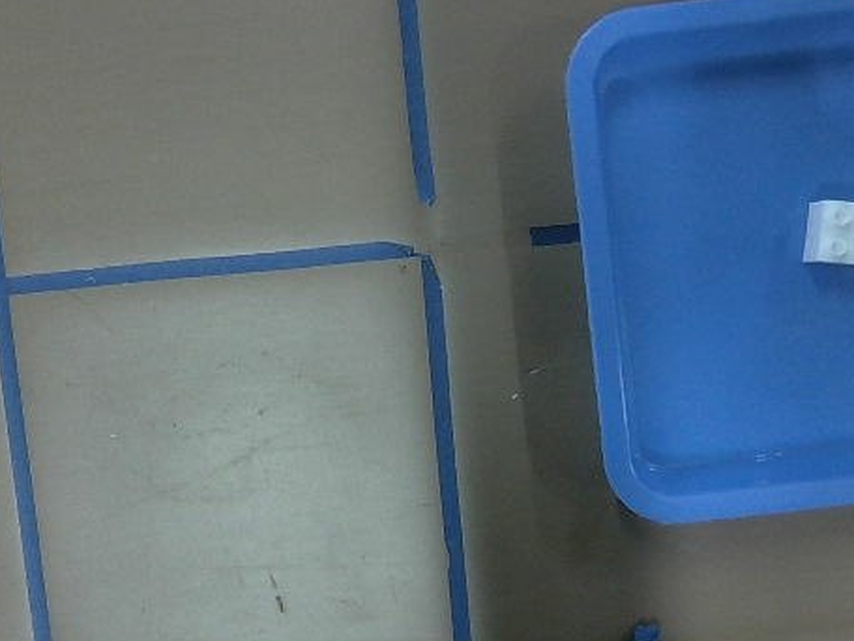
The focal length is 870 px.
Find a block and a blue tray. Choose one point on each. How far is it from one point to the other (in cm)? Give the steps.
Block: pixel (845, 231), depth ≈ 45.4 cm
Blue tray: pixel (770, 381), depth ≈ 48.1 cm
Gap in the image plane ≈ 8.4 cm
Depth gap = 48.1 - 45.4 = 2.7 cm
Total distance = √(gap in the image plane² + depth gap²) = √(8.4² + 2.7²) = 8.8 cm
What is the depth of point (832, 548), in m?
0.487
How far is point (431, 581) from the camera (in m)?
0.493
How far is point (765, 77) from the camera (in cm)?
46.6
